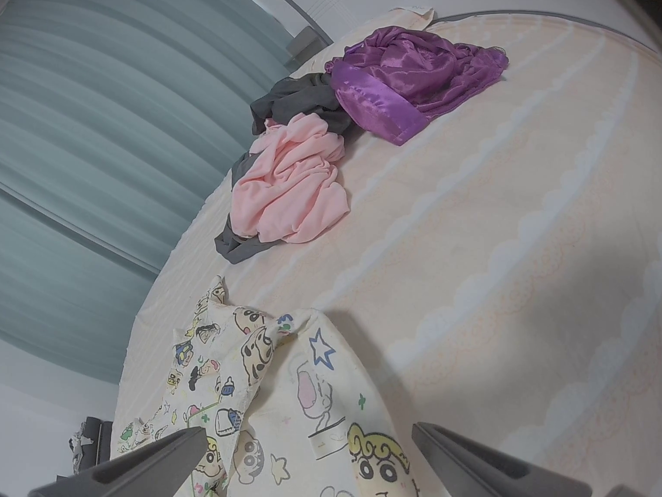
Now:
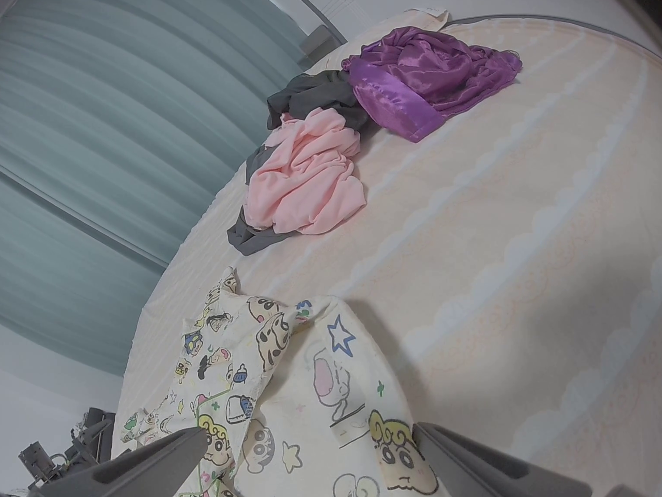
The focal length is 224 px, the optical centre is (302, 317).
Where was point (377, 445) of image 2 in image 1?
[354, 459]
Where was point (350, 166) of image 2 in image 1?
[334, 172]
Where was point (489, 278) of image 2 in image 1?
[472, 288]
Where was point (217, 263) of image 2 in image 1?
[207, 271]
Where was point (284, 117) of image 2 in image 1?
[268, 122]
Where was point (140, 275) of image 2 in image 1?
[133, 283]
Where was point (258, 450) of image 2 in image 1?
[248, 462]
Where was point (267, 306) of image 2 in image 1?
[253, 317]
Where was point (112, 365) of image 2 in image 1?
[108, 374]
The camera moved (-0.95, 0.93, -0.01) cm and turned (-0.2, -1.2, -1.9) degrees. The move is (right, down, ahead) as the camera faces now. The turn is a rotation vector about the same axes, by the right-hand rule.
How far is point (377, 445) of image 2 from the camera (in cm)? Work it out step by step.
Match in image 1: (354, 459)
Lens distortion: too large to triangulate
Depth ≈ 10.3 cm
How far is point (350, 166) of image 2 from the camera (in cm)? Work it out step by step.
Match in image 1: (334, 172)
Lens distortion: too large to triangulate
Depth ≈ 23.7 cm
